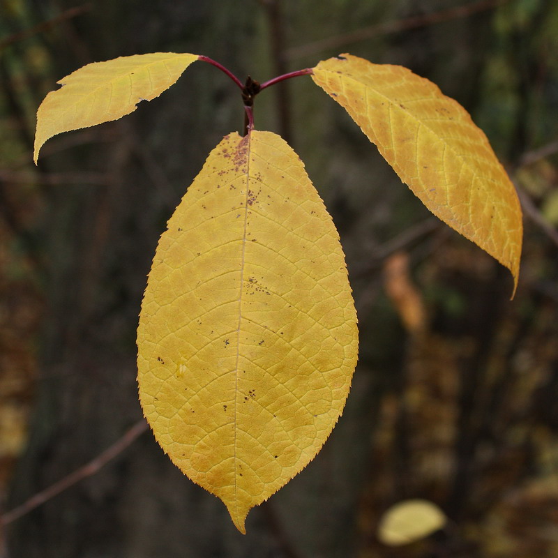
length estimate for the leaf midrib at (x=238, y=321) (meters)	0.08
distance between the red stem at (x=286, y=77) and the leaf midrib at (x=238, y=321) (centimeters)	6
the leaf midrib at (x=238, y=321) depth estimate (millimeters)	163
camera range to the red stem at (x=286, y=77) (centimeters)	19
